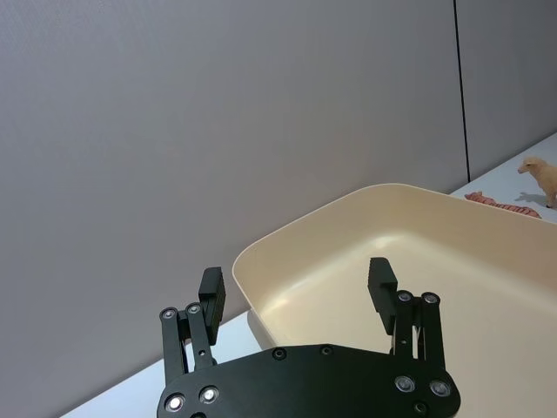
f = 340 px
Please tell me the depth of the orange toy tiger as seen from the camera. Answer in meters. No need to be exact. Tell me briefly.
0.41 metres, roughly.
